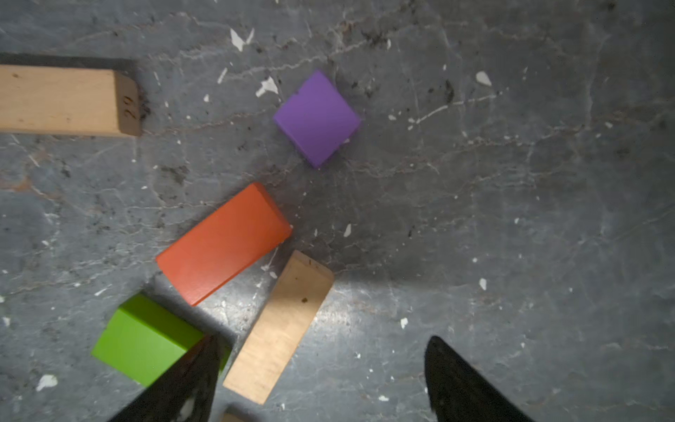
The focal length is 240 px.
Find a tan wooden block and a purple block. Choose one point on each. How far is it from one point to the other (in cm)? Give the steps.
Tan wooden block: pixel (52, 100), depth: about 10.2 cm
Purple block: pixel (317, 119), depth: about 10.7 cm
Gap across the image: about 11.4 cm
Depth gap = 10.7 - 10.2 = 0.5 cm
Straight-line distance = sqrt(gap across the image^2 + depth gap^2) = sqrt(11.4^2 + 0.5^2) = 11.4 cm
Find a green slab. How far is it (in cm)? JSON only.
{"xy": [146, 339], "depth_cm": 11.8}
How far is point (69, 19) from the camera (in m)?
0.111
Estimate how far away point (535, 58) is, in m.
0.122
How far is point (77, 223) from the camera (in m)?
0.123
